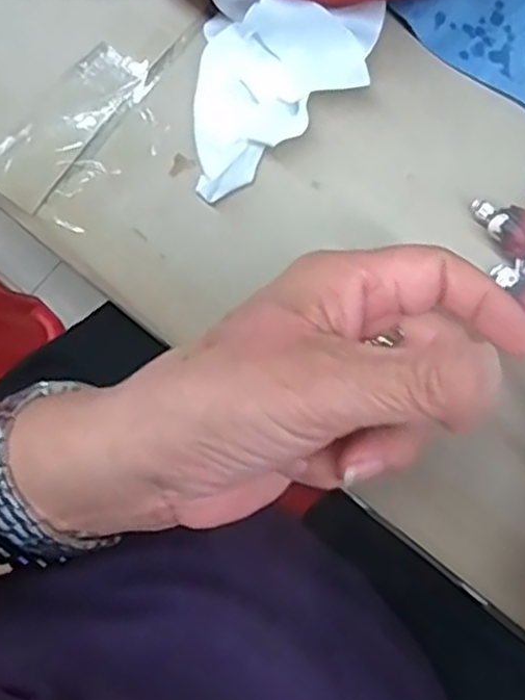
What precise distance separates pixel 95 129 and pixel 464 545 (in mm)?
229

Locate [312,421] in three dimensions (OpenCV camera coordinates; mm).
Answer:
(15, 19, 208)

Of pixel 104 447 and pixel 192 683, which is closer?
pixel 104 447

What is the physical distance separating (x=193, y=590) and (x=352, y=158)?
0.189 meters

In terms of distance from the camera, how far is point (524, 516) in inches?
10.95

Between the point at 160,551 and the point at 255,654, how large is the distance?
5.6 cm

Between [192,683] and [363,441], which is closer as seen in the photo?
[363,441]

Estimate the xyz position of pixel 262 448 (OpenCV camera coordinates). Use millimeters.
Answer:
(1, 27, 211)

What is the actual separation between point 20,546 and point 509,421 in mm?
176

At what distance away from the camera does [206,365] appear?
215 millimetres

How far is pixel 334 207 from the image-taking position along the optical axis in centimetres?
29.3

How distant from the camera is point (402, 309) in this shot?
240 millimetres

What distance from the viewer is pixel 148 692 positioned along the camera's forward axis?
0.902ft

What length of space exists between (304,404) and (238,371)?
21 millimetres

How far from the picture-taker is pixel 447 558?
0.291 m

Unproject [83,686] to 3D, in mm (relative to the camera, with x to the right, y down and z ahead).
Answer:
(-56, 108, 268)

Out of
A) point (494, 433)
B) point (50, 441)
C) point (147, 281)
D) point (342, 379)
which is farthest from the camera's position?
point (147, 281)

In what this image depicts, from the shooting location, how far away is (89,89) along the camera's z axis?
30.6 centimetres

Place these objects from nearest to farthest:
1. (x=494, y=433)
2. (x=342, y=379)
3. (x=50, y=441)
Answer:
(x=342, y=379) < (x=50, y=441) < (x=494, y=433)

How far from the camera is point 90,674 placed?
0.895 ft

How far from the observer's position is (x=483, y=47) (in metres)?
0.283

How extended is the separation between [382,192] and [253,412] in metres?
0.127
